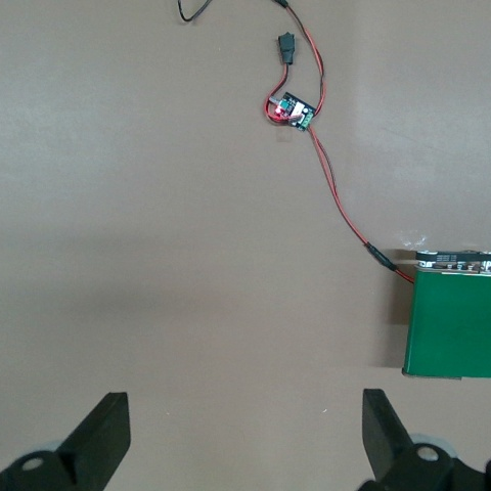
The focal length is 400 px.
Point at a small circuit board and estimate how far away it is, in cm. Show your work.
Location: (292, 107)
Opposite edges: (279, 102), (310, 121)
Size in pixels = sqrt((310 - 279)^2 + (121 - 102)^2) = 36 px
True size: about 5.1 cm
Depth = focal length * true size / size in pixels = 400 * 5.1 / 36 = 56.7 cm
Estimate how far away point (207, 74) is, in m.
0.545
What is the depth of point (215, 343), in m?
0.612
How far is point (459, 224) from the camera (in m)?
0.588
